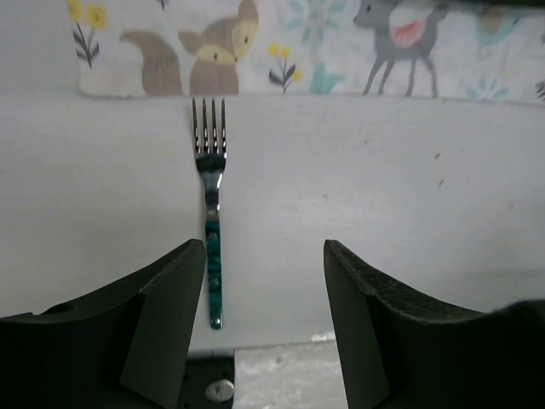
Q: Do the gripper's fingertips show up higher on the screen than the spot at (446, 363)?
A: yes
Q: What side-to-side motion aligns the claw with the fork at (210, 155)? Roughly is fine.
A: 43 millimeters left
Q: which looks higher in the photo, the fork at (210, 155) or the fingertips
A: the fork at (210, 155)
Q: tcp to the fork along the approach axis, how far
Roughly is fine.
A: ~113 millimeters
